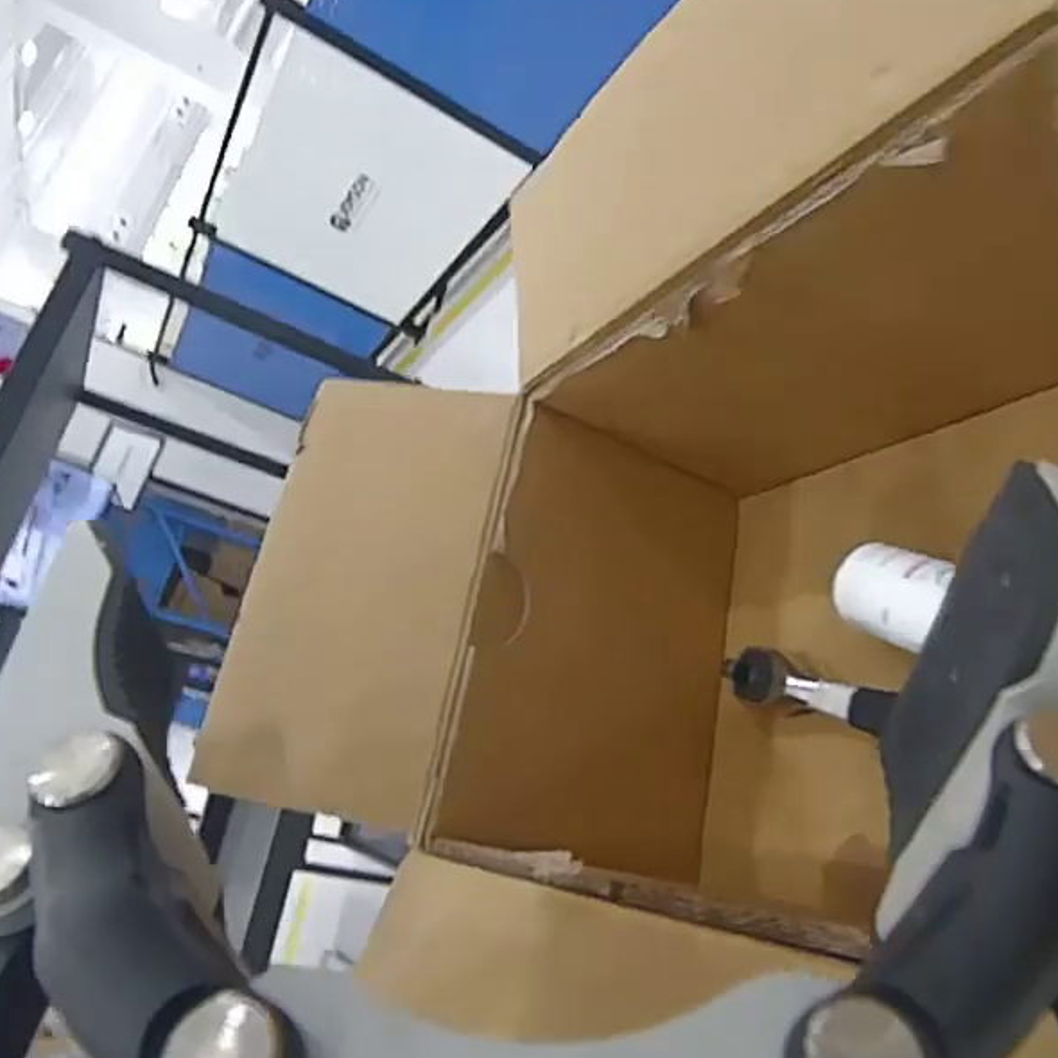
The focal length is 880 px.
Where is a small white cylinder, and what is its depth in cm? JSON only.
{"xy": [886, 589], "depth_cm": 34.7}
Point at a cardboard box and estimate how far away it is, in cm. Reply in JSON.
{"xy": [893, 286], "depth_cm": 33.4}
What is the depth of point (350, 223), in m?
3.170
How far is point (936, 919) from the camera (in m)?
0.065
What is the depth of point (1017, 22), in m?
0.232
